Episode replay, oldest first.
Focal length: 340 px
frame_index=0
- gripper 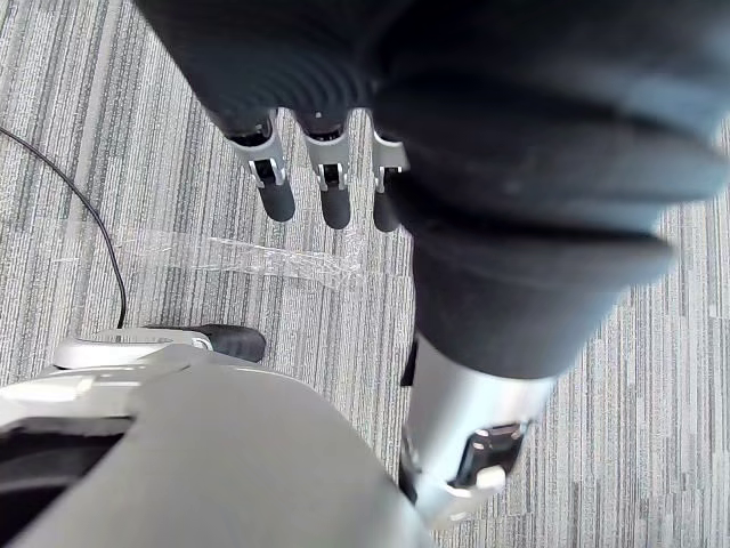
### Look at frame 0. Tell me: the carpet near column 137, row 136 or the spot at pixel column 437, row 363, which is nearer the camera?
spot at pixel column 437, row 363

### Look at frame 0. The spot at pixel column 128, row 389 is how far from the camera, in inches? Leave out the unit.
4.9

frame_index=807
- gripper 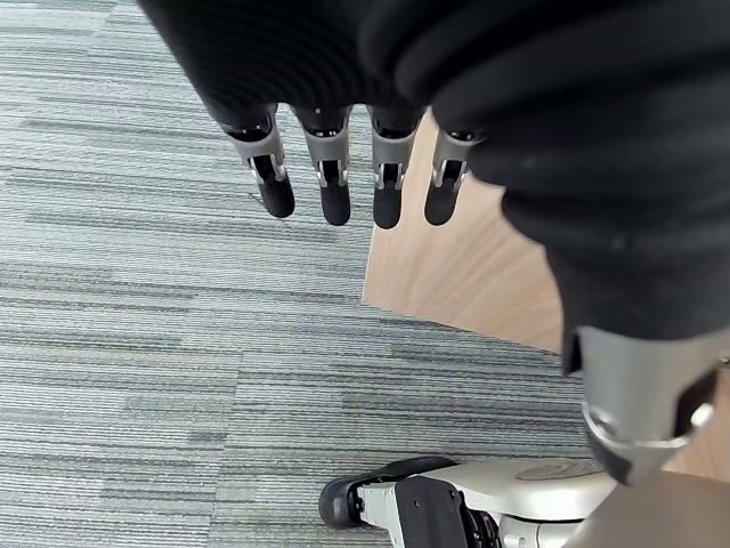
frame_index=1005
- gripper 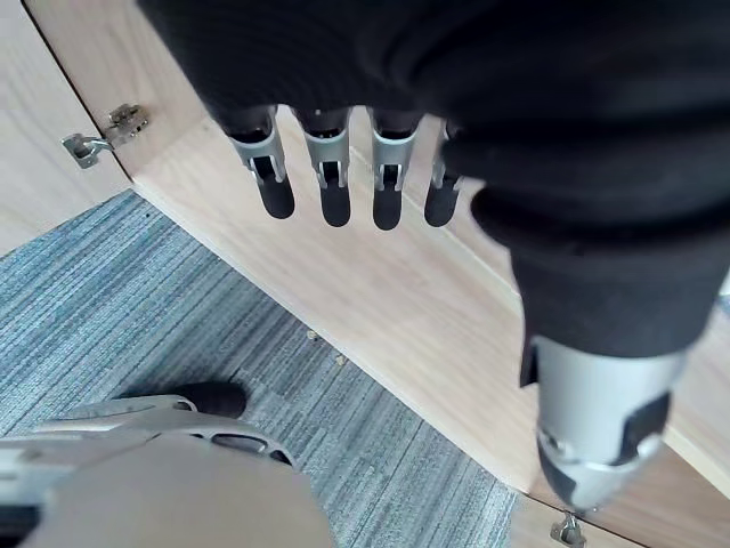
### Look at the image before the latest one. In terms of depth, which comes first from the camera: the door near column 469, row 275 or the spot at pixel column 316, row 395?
door near column 469, row 275

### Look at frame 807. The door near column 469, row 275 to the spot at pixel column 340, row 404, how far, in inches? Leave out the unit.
10.7

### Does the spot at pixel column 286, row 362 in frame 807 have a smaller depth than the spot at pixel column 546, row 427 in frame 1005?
No.

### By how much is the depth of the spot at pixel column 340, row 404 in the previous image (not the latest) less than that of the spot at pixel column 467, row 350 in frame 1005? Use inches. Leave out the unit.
4.2

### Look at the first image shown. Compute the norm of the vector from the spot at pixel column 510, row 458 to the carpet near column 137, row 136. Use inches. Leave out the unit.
25.3

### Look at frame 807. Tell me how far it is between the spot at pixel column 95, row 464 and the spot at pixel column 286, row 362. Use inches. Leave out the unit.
10.4

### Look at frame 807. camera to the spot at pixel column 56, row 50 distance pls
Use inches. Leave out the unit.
30.1

